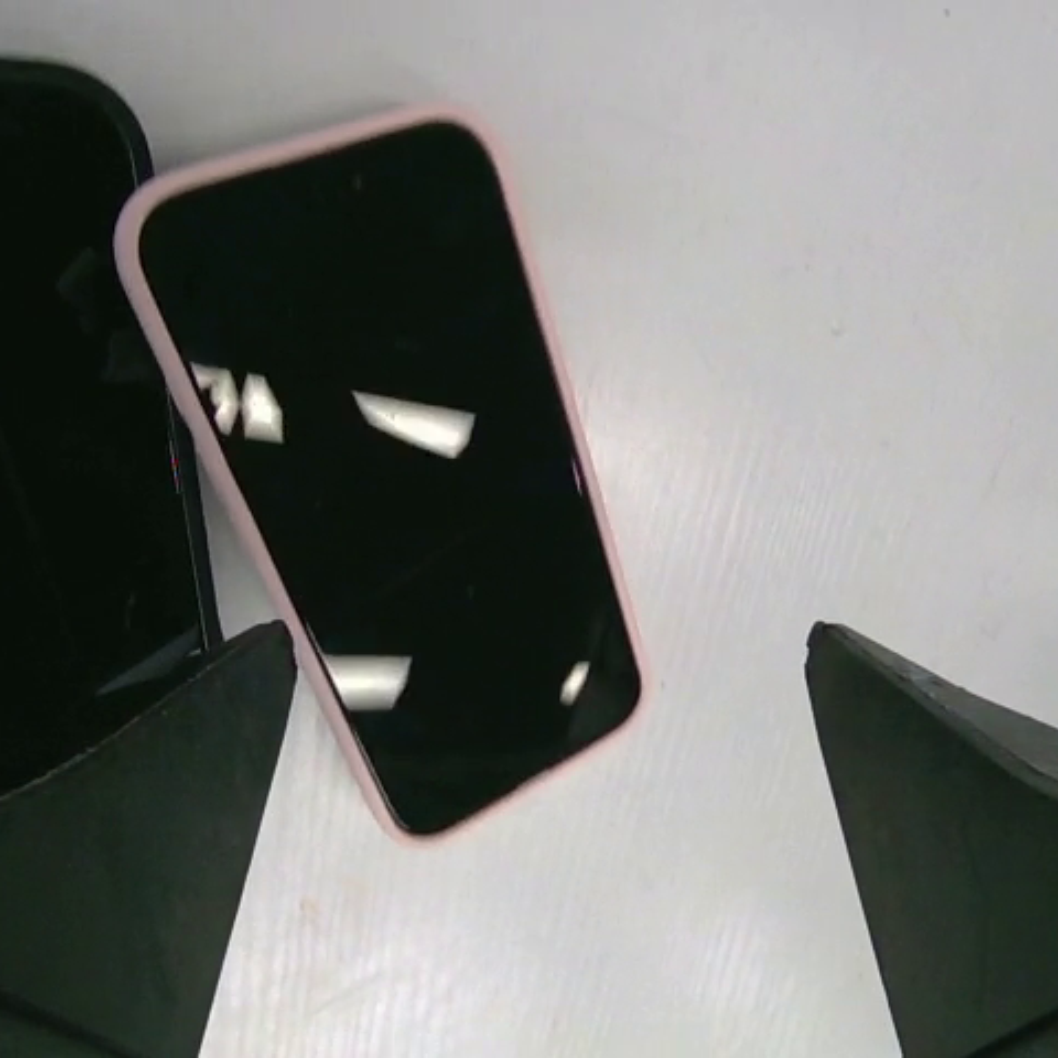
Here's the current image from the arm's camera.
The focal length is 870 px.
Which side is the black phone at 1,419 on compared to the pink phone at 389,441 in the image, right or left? left
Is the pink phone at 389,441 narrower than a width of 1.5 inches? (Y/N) N
